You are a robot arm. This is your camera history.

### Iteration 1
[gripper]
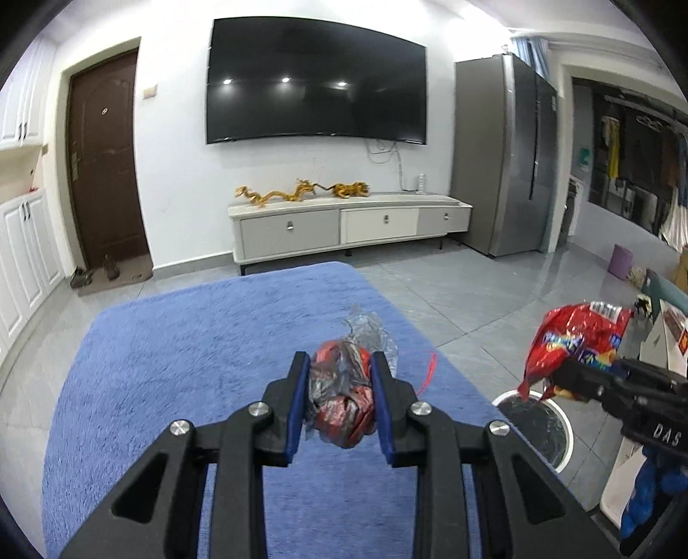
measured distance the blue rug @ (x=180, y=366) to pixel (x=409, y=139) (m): 1.97
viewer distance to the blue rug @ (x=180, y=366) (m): 0.31
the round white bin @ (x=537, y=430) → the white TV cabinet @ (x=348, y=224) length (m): 1.43
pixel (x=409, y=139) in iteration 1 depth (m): 1.68
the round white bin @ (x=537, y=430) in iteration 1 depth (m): 0.45

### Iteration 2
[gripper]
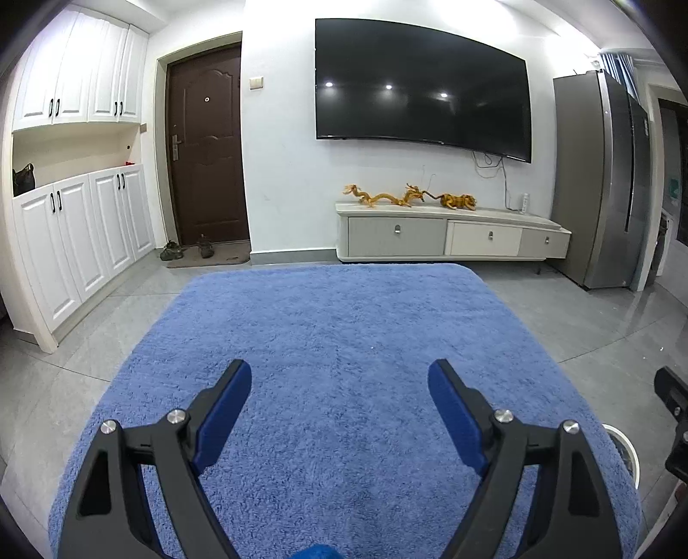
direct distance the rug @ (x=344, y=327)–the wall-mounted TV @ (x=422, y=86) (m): 1.63
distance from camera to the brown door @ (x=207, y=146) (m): 1.88
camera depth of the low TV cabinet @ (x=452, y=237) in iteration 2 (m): 1.46
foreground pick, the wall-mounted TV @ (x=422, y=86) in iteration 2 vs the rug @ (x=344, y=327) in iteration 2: rug
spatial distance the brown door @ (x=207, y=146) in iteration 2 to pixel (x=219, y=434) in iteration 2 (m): 2.51
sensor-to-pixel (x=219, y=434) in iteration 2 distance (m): 0.07
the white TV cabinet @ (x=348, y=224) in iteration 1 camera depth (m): 1.58
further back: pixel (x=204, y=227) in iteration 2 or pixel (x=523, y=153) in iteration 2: pixel (x=204, y=227) in iteration 2
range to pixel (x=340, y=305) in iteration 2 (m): 0.40
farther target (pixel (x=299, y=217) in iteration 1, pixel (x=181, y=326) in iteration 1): pixel (x=299, y=217) in iteration 1
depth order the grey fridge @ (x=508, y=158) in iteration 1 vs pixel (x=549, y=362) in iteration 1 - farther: grey fridge @ (x=508, y=158) in iteration 1
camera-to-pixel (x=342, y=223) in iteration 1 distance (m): 1.57
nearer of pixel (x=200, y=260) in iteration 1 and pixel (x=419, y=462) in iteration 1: pixel (x=419, y=462) in iteration 1
